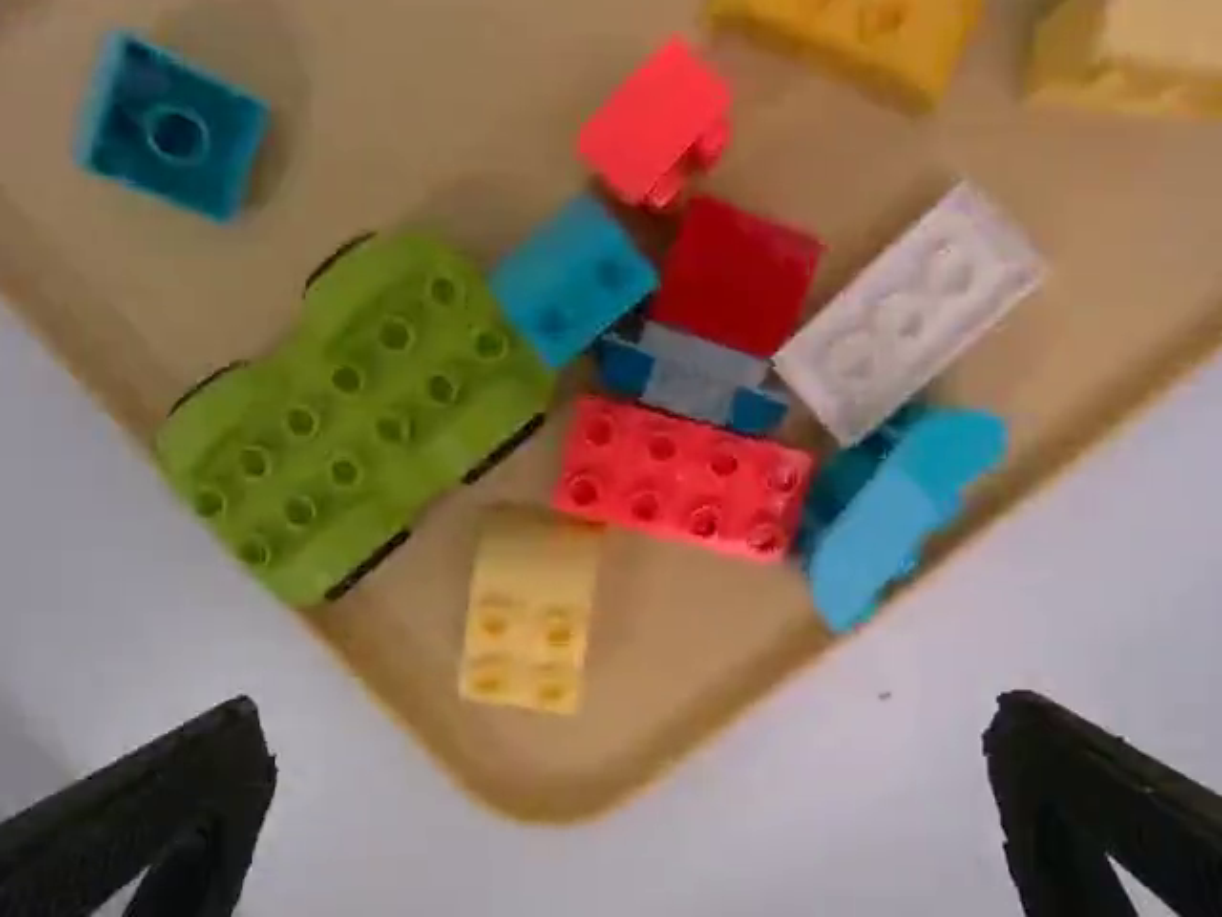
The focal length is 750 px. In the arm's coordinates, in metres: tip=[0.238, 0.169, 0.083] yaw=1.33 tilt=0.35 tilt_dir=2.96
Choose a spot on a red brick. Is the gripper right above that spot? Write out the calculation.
Red brick: at (682, 482)
Where the gripper would land: (637, 546)
Gap right in the image ≈ 0.012 m
Gap up in the image ≈ 0.019 m
Image right, in the arm's axes = (cos(yaw), sin(yaw)) = (cos(1.33), sin(1.33)) = (0.238, 0.971)
Image up, in the arm's axes = (-sin(yaw), cos(yaw)) = (-0.971, 0.238)
Move = gap right × image right + gap up × image up = 0.012 × (0.238, 0.971) + 0.019 × (-0.971, 0.238) = (-0.016, 0.016) m
Target = tip + move = (0.238, 0.169) + (-0.016, 0.016) = (0.222, 0.185) m
Length of the move = √((-0.016)² + 0.016²) = 0.023 m
Lined up (within 0.02 m)? 0.023 ≥ 0.02, so no
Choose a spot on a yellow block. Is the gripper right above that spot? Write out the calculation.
Yellow block: at (529, 621)
Where the gripper would land: (637, 546)
Gap right in the image ≈ -0.028 m
Gap up in the image ≈ -0.017 m
Image right, in the arm's axes = (cos(yaw), sin(yaw)) = (cos(1.33), sin(1.33)) = (0.238, 0.971)
Image up, in the arm's axes = (-sin(yaw), cos(yaw)) = (-0.971, 0.238)
Move = gap right × image right + gap up × image up = -0.028 × (0.238, 0.971) + (-0.017) × (-0.971, 0.238) = (0.010, -0.031) m
Target = tip + move = (0.238, 0.169) + (0.010, -0.031) = (0.248, 0.138) m
Length of the move = √(0.010² + (-0.031)²) = 0.033 m
Lined up (within 0.02 m)? 0.033 ≥ 0.02, so no
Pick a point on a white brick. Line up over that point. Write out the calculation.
White brick: at (911, 316)
Where the gripper would land: (637, 546)
Gap right in the image ≈ 0.068 m
Gap up in the image ≈ 0.061 m
Image right, in the arm's axes = (cos(yaw), sin(yaw)) = (cos(1.33), sin(1.33)) = (0.238, 0.971)
Image up, in the arm's axes = (-sin(yaw), cos(yaw)) = (-0.971, 0.238)
Move = gap right × image right + gap up × image up = 0.068 × (0.238, 0.971) + 0.061 × (-0.971, 0.238) = (-0.043, 0.081) m
Target = tip + move = (0.238, 0.169) + (-0.043, 0.081) = (0.195, 0.250) m
Length of the move = √((-0.043)² + 0.081²) = 0.092 m
Lined up before moving (within 0.02 m)? 0.092 ≥ 0.02, so no
